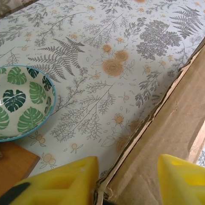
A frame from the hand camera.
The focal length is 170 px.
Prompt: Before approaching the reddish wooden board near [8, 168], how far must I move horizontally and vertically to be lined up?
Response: Left: 0.163 m; down: 0.110 m.

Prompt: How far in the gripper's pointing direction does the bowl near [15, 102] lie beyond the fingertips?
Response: 0.180 m.

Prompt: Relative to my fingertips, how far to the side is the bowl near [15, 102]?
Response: Left: 0.188 m.

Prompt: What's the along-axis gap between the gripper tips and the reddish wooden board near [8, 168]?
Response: 0.095 m.

